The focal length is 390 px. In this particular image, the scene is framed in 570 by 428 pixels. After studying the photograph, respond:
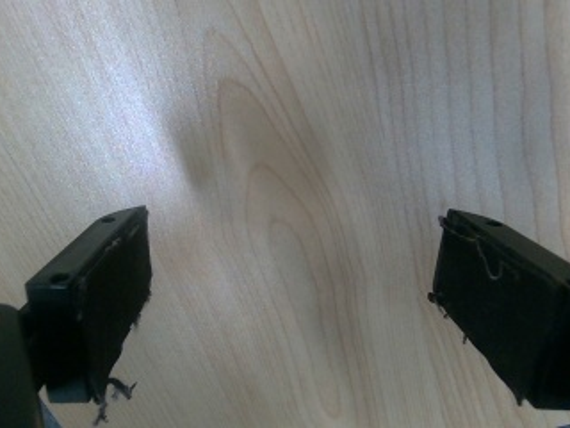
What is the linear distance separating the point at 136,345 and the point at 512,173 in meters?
0.160

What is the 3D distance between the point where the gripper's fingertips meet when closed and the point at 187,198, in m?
0.043

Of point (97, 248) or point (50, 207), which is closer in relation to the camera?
point (97, 248)

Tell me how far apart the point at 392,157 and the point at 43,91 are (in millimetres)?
118

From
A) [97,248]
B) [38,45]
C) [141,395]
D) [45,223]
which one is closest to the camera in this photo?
[97,248]

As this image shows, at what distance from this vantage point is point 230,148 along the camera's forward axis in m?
0.131

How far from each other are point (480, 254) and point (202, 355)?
119 mm

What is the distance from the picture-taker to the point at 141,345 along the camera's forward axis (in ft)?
0.516

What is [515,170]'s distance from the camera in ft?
0.474

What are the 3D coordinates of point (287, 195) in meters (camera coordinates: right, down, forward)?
(0.001, -0.007, 0.139)

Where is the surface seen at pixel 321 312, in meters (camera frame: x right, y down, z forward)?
(0.015, 0.040, 0.160)

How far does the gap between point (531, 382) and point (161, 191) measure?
114mm

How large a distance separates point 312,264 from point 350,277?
0.053 feet

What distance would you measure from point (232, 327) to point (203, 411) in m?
0.049

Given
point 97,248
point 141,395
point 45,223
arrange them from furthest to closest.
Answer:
point 141,395
point 45,223
point 97,248

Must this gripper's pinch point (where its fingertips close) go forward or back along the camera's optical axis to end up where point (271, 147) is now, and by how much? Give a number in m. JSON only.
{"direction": "forward", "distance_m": 0.020}

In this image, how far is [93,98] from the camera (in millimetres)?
120

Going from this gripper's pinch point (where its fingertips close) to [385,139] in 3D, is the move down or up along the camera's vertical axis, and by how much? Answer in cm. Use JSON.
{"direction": "up", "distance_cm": 3.2}

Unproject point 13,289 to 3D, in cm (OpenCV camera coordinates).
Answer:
(-10.6, 3.0, 14.2)

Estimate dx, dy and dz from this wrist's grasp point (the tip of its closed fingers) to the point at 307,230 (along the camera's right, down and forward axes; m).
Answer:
(0.008, 0.000, 0.033)

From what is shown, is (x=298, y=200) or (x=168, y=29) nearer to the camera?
(x=168, y=29)

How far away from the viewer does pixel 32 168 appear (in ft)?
0.414

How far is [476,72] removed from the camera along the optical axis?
0.130 metres

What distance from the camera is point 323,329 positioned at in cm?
16.3

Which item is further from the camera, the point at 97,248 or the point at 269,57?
the point at 269,57

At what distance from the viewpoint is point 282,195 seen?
0.139 metres

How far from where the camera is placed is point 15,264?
0.455ft
